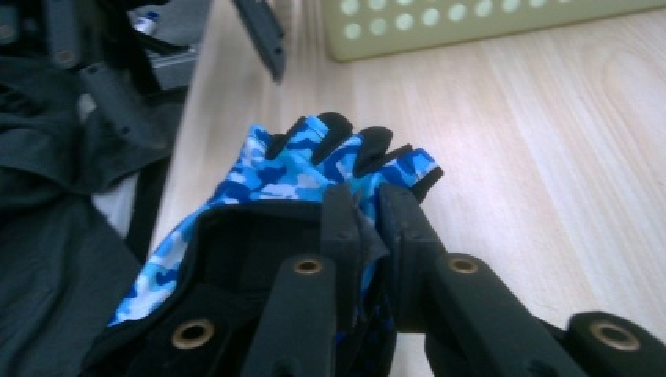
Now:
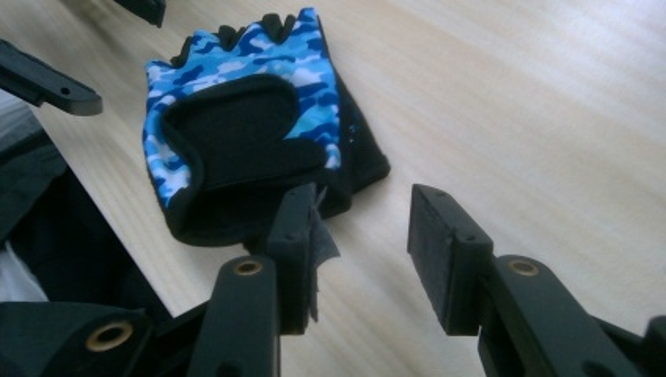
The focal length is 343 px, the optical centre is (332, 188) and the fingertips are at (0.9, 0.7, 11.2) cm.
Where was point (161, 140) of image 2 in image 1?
[184, 239]
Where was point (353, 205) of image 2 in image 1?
out of view
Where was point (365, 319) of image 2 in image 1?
out of view
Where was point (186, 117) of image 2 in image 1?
[224, 226]
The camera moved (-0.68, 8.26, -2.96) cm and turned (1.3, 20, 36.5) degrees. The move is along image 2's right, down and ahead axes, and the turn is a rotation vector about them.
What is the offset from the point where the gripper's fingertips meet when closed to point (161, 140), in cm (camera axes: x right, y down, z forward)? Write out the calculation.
Same point in image 1: (184, 239)
Lens distortion: small
With the camera's turn undone = (184, 239) rotated by (-1.3, -20, -36.5) degrees = (101, 397)
Parallax in y = 397 − 140 = 257 px
Pixels from centre = 397 − 188 = 209 px
Depth = (focal length × move down − pixels from centre × move ahead) ÷ parallax = (343 × 8.26 − 209 × (-2.96)) ÷ 257 = (2833.18 − (-618.64)) ÷ 257 = 3451.82 ÷ 257 = 13.4 cm
Right of the camera = (x − centre x) × depth ÷ focal length = (161 − 332) × 13.4 ÷ 343 = -6.7 cm
Down from the camera = (y − centre y) × depth ÷ focal length = (140 − 188) × 13.4 ÷ 343 = -1.9 cm
From the fingertips = (right, down, depth) − fingertips = (-6.7, -1.9, 13.4) − (0.9, 0.7, 11.2) = (-7.6, -2.6, 2.2) cm
Between the fingers? no
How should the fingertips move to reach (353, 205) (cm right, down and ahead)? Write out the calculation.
Same point in image 1: out of view, so can't triangulate
Depth ≈ 14.8 cm
Right of the camera = (x − centre x) × depth ÷ focal length = (353 − 332) × 14.8 ÷ 343 = 0.9 cm
Down from the camera = (y − centre y) × depth ÷ focal length = (205 − 188) × 14.8 ÷ 343 = 0.7 cm
From the fingertips = (right, down, depth) − fingertips = (0.9, 0.7, 14.8) − (0.9, 0.7, 11.2) = (0.0, 0.0, 3.6) cm
Between the fingers? no
